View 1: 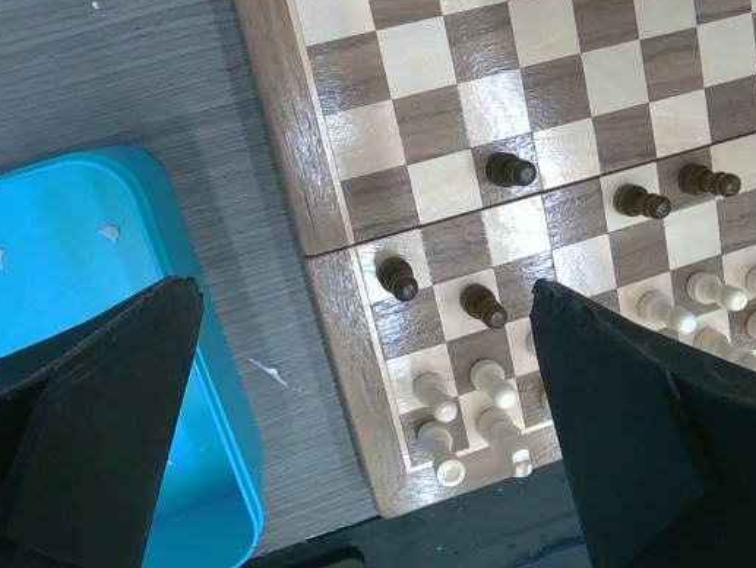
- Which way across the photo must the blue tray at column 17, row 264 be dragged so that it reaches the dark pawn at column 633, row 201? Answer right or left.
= right
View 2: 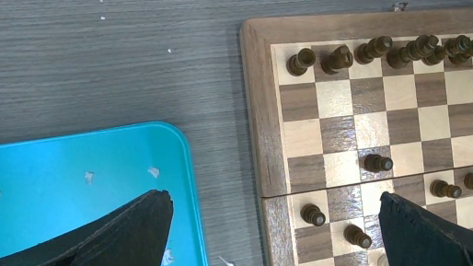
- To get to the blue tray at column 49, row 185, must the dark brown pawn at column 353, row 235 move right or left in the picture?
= left
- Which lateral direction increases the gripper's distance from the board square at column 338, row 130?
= left
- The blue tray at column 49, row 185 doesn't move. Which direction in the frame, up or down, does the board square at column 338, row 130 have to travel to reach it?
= down
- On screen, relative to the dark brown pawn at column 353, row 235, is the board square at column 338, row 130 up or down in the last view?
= up
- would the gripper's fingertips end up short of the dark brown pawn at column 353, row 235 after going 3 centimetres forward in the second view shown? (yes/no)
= yes
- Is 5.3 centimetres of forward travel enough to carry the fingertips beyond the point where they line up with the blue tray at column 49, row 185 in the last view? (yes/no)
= no
